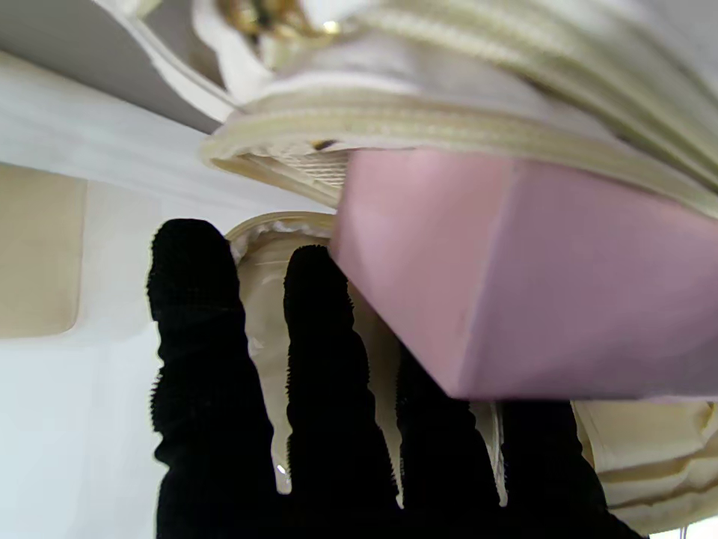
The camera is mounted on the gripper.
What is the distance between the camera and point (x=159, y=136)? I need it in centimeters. approximately 36.4 cm
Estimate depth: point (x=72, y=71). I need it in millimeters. approximately 302 mm
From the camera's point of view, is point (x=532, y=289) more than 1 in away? yes
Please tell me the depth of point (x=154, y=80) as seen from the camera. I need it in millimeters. approximately 286 mm
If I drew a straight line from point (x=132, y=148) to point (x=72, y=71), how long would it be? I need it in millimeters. approximately 64 mm
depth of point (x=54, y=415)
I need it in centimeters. approximately 31.4 cm
